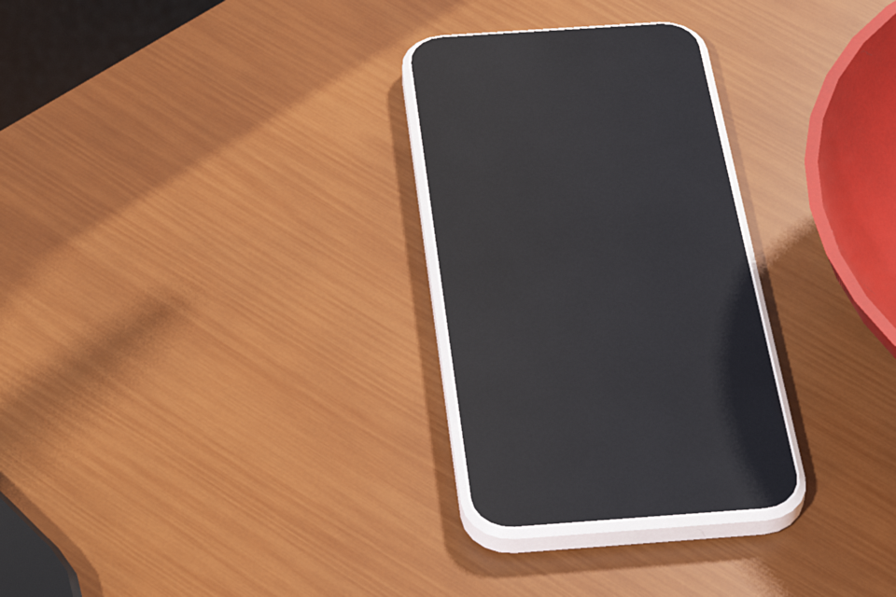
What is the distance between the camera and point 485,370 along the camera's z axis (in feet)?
2.301

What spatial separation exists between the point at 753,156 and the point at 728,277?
0.161 feet

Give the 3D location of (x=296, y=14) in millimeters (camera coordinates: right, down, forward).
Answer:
(-39, -72, 790)

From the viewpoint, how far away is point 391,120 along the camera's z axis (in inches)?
30.12

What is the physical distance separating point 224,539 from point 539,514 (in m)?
0.069

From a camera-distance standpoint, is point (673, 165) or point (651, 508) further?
point (673, 165)

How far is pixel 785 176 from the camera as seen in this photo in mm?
755

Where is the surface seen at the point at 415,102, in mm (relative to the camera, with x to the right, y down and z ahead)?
(-8, -48, 758)

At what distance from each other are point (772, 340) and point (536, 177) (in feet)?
0.239

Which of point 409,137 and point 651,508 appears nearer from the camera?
point 651,508

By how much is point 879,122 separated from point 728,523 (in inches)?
4.49

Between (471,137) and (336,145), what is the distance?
0.113ft

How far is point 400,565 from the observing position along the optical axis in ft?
2.214

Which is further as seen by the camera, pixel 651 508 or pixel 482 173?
pixel 482 173

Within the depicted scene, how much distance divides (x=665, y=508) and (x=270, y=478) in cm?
8.8

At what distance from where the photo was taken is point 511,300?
715 millimetres

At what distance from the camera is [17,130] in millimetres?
761

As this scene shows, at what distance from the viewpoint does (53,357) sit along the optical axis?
2.338 ft

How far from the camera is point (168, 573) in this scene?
0.673 metres

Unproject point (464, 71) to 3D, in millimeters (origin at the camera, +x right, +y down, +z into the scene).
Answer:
(4, -56, 765)

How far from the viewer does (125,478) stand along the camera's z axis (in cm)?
69.0
